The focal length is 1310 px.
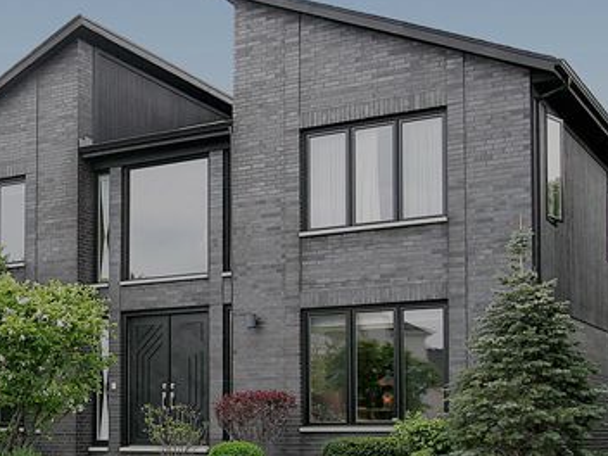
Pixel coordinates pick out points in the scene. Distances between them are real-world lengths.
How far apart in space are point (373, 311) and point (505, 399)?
12.5ft

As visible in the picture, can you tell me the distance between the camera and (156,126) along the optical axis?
23.2 m

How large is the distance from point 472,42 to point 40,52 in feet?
28.8

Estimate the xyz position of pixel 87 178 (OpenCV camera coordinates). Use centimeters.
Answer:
(-394, -89, 2369)

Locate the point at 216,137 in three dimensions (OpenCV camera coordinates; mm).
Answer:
(-1464, -1524, 21967)

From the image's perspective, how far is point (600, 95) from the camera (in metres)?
22.8

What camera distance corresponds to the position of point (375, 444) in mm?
18399

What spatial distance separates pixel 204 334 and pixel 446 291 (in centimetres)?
474

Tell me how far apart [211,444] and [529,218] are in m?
6.50

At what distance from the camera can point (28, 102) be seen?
80.2ft

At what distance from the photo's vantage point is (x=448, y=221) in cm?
1944

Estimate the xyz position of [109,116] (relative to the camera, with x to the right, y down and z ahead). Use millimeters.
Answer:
(-3549, -2036, 23780)

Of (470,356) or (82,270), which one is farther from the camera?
(82,270)

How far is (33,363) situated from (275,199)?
6048 millimetres

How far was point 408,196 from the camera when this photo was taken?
1993 centimetres

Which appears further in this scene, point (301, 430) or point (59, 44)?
point (59, 44)

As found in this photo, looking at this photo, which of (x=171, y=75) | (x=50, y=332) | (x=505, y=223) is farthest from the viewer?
(x=171, y=75)

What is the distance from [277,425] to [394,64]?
19.1 feet

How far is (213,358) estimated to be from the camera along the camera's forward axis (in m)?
21.7

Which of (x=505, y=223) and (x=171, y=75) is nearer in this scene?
(x=505, y=223)

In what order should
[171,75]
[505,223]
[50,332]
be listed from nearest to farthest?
[50,332] < [505,223] < [171,75]

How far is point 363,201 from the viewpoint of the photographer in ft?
66.6

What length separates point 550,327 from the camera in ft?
55.3
